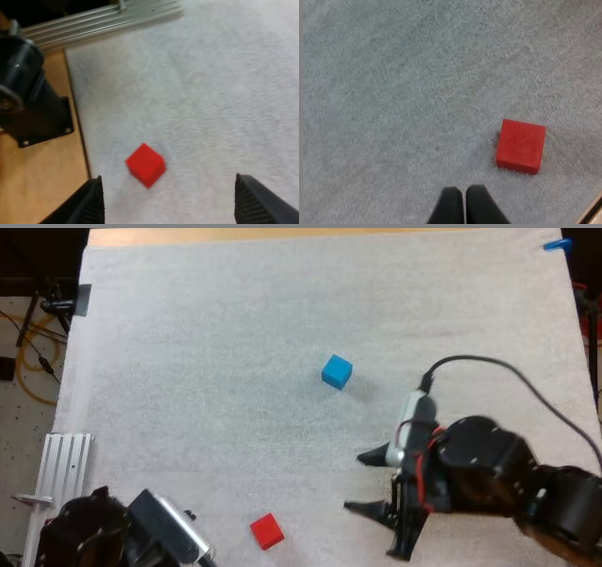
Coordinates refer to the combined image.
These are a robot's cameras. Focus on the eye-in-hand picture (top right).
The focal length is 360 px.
The width across the red cube at pixel [520, 146] works out to 40 millimeters.
